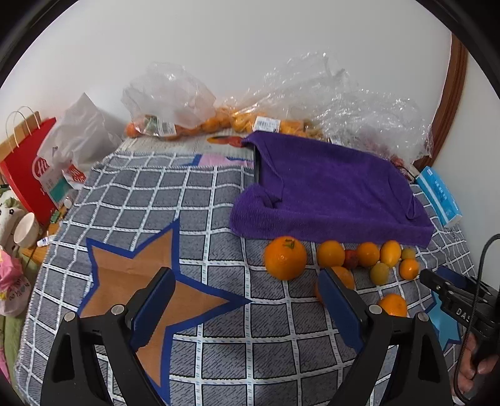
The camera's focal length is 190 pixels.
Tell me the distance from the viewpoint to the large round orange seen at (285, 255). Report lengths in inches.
6.7

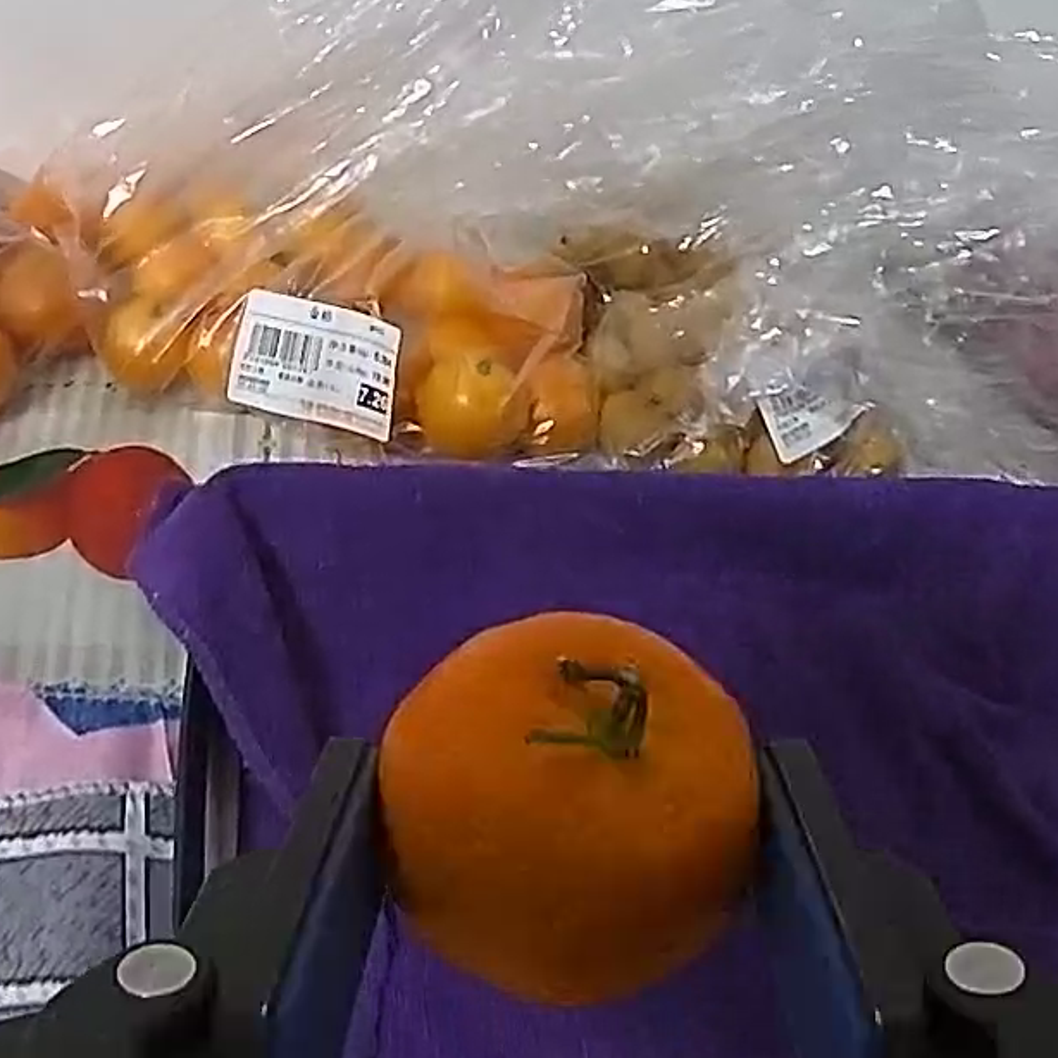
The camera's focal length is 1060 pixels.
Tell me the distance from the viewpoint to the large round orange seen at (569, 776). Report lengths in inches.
3.9

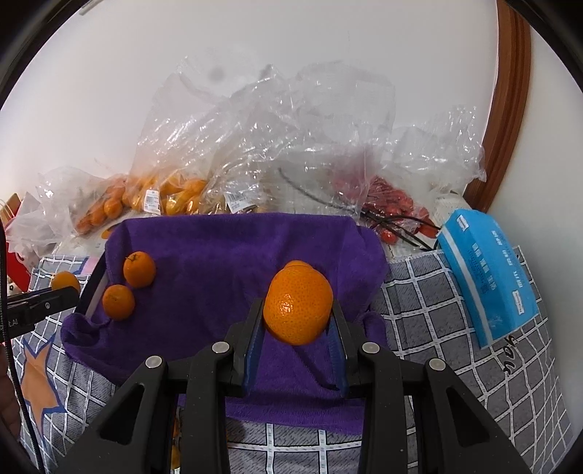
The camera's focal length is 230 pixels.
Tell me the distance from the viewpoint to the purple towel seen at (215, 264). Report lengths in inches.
9.7

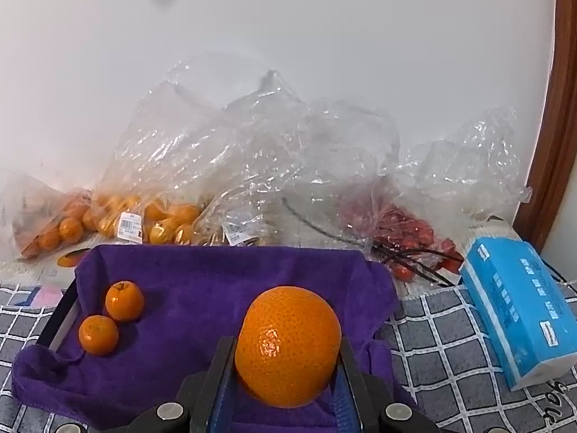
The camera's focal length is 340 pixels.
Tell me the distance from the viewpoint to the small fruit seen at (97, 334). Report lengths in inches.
11.3

